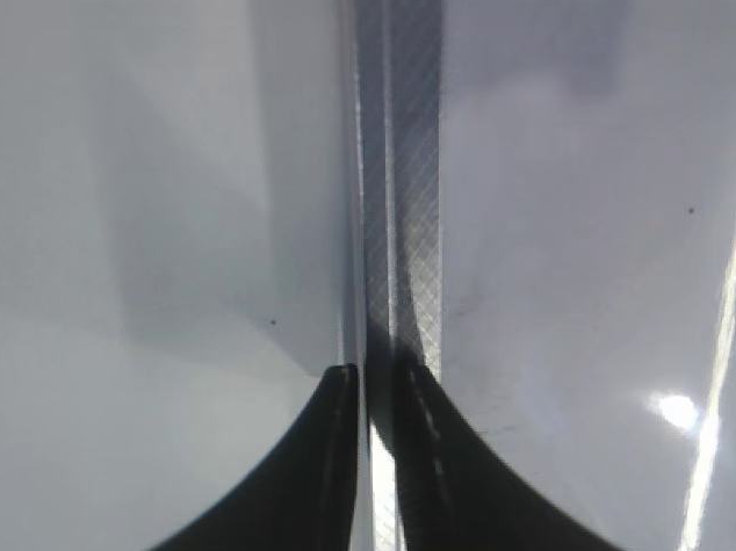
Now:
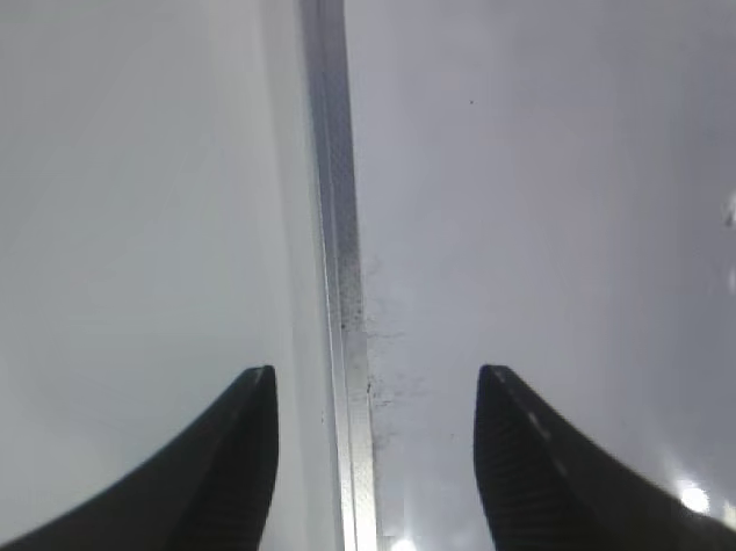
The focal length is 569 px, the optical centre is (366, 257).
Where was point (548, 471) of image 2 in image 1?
on the gripper
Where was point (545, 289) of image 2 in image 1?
out of view
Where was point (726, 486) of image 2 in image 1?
out of view
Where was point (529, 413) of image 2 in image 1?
on the gripper
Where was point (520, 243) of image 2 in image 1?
out of view
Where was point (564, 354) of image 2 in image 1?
out of view
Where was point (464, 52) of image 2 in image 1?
out of view
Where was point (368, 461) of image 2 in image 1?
out of view
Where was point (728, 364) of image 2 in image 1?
out of view
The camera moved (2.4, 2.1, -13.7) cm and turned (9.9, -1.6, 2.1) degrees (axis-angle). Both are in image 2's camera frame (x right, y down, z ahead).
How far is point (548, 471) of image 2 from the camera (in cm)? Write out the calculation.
Same point in image 1: it moves with the camera, so can't triangulate
Depth: about 7.9 cm
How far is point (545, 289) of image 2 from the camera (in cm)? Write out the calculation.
Same point in image 1: out of view, so can't triangulate
Depth: about 27.6 cm
